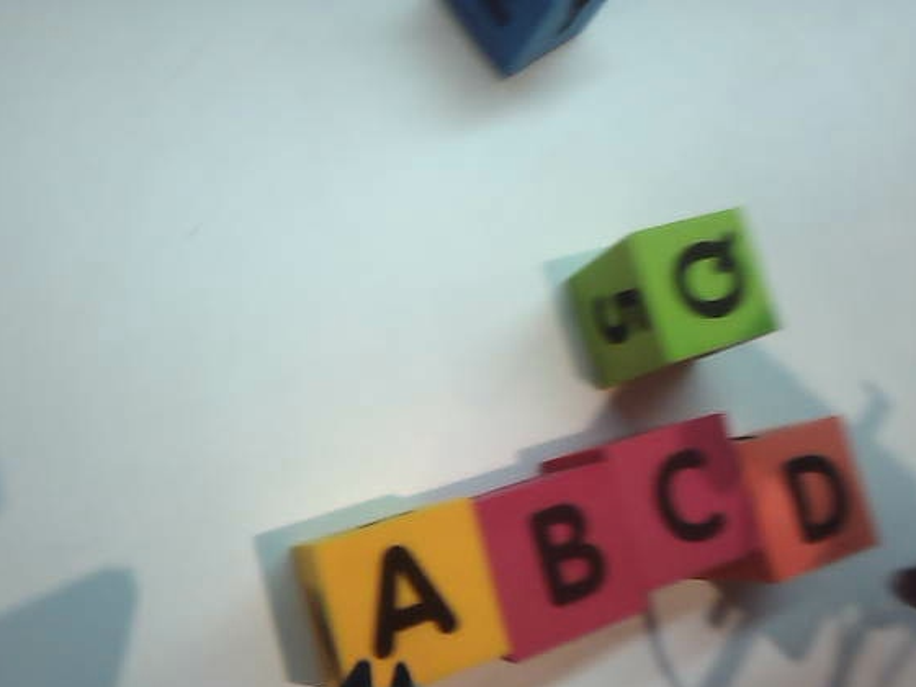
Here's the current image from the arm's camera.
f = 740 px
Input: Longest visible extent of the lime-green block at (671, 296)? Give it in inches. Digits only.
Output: 3.0
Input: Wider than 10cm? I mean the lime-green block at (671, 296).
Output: no
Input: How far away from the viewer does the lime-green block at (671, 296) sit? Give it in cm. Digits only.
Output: 26.7
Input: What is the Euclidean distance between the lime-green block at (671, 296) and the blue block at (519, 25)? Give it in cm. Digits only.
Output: 12.3
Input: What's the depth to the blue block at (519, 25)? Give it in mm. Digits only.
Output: 291
